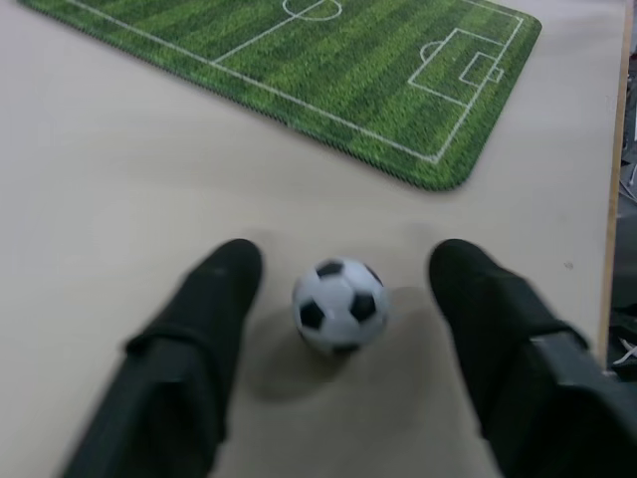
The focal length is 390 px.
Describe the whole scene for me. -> The view looks down at a light-coloured table, with two blurry black gripper fingers reaching in from the bottom on either side of a mini soccer ball. A green mat printed with white soccer pitch lines lies at the top of the view. The table's edge runs down the right side, with some dark clutter beyond it.
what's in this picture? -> A small black and white soccer ball sits on a pale tabletop between two dark gripper fingers, with a green soccer-field mat behind it.
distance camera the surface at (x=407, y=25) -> 21.9 centimetres
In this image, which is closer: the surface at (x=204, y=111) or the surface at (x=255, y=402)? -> The surface at (x=255, y=402)
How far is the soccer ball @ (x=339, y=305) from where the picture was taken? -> 9.3 centimetres
